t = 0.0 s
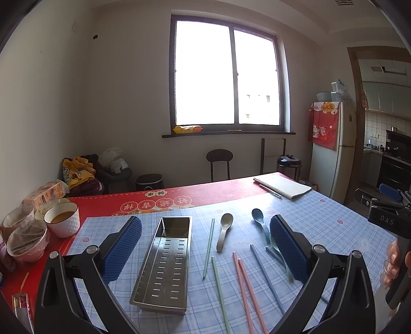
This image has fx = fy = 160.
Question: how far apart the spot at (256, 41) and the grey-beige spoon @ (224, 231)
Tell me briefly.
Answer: 219 centimeters or so.

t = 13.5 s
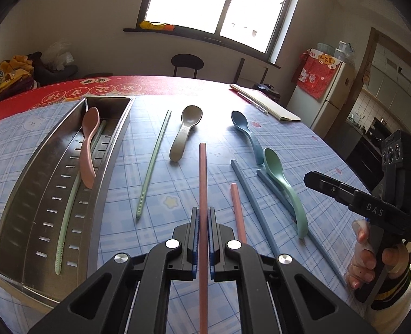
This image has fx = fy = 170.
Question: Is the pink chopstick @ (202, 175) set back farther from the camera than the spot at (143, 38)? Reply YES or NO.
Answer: NO

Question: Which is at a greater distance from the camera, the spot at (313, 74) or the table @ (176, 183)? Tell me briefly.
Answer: Looks like the spot at (313, 74).

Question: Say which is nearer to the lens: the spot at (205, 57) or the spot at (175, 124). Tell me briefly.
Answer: It looks like the spot at (175, 124) is nearer.

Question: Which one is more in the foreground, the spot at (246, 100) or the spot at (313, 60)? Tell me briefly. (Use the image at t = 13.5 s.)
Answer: The spot at (246, 100) is the nearer one.

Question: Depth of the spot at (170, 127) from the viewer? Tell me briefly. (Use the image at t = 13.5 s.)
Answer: 27 centimeters from the camera.

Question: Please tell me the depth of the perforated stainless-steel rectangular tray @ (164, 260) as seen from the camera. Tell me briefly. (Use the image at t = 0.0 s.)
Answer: 32 centimeters or so.

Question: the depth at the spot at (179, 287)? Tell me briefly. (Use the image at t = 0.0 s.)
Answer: About 25 centimeters from the camera.

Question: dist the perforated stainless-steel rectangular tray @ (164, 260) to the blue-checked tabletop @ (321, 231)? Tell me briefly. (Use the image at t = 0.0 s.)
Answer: My estimate is 45 centimeters.

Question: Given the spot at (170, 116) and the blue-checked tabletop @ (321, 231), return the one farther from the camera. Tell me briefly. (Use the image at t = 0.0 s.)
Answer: The spot at (170, 116) is more distant.

